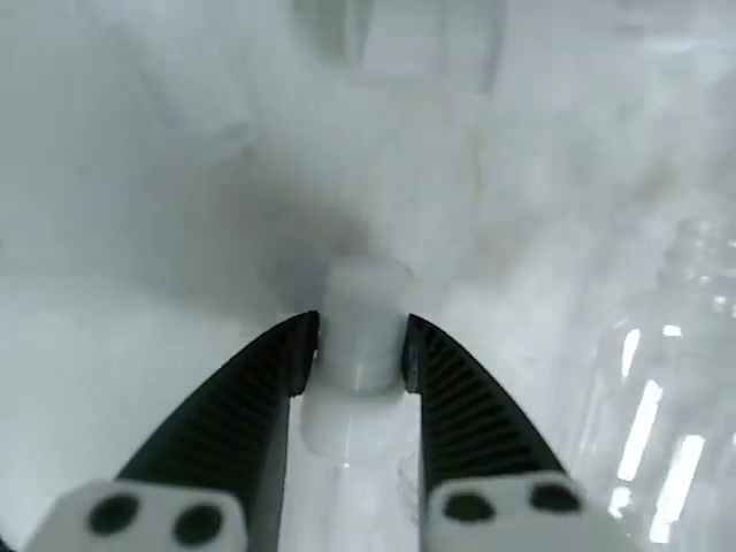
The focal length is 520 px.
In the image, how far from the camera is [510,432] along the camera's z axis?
0.095 m

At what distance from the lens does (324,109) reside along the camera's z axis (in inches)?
4.57

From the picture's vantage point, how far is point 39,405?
0.141 meters

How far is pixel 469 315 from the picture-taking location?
136 mm

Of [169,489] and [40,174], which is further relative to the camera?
[40,174]

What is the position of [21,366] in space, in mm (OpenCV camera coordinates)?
(-95, 24, 137)

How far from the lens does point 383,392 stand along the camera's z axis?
130mm

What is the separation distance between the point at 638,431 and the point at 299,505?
0.340 feet

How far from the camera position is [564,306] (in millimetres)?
134

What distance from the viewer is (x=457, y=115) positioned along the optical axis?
4.62 inches

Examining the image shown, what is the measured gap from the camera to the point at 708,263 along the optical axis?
132 mm

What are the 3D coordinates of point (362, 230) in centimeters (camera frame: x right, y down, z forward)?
(-0.4, -1.1, 12.7)

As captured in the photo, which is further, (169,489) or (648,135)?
(648,135)

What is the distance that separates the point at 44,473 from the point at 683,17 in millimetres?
201

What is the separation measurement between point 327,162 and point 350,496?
0.341 ft

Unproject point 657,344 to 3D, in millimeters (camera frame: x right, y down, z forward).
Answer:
(75, 18, 141)

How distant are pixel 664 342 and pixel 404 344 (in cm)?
7.1

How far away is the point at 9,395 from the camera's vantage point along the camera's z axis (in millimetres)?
141

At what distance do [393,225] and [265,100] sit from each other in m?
0.041

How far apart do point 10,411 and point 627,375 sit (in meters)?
0.171

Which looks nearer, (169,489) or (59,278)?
(169,489)
